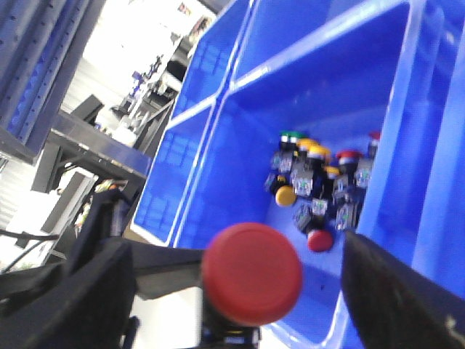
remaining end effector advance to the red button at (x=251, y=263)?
0.8 in
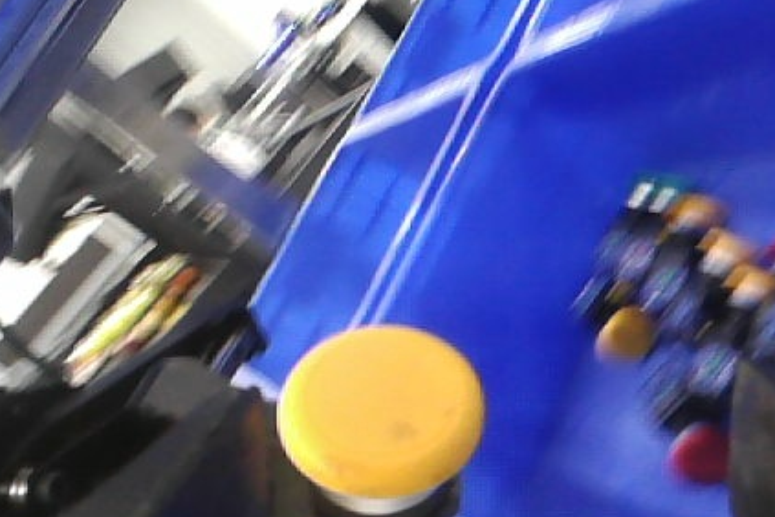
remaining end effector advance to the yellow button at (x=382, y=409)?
1.9 in
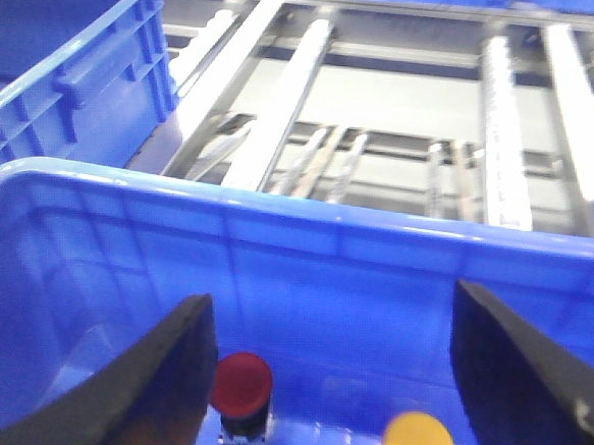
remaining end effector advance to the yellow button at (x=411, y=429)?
4.6 in
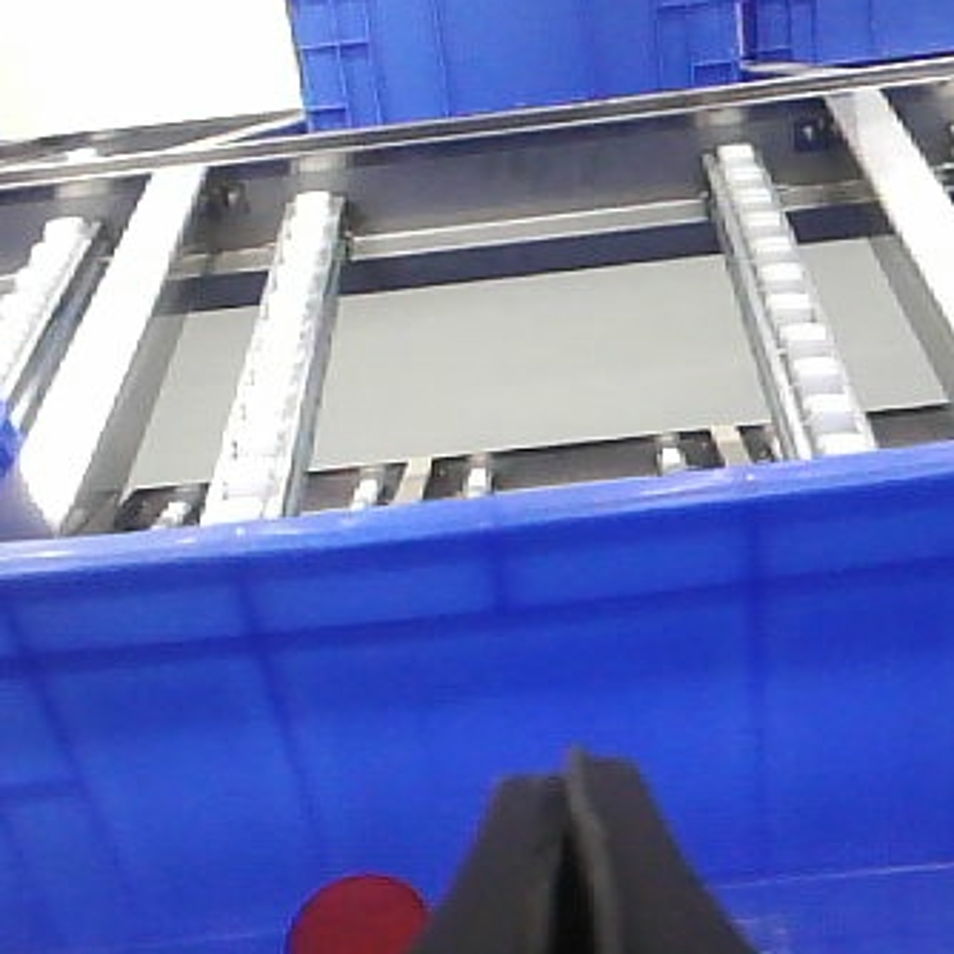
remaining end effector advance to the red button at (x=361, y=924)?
8.4 in
